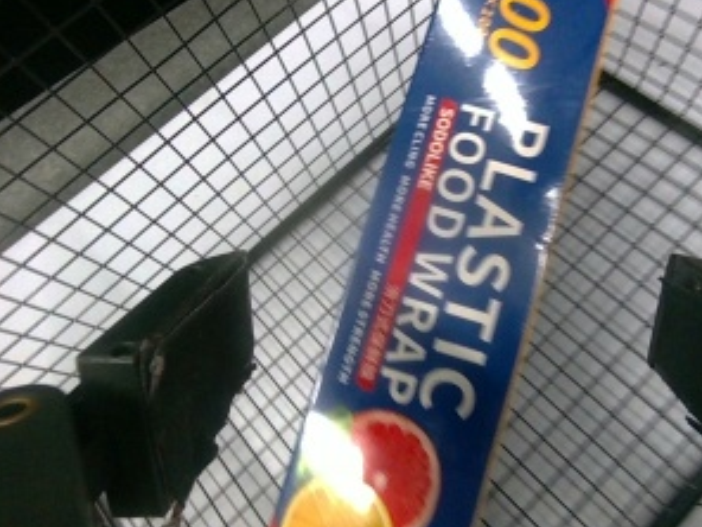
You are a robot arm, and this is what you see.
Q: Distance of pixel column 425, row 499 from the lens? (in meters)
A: around 0.129 meters
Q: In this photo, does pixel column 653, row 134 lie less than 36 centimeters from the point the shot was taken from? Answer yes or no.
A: yes
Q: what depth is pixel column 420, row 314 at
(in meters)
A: around 0.137 meters
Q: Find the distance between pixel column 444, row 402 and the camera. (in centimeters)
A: around 13.2 centimeters
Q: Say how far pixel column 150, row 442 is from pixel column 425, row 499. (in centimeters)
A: around 8.5 centimeters
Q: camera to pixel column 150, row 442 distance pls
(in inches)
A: around 2.6 inches
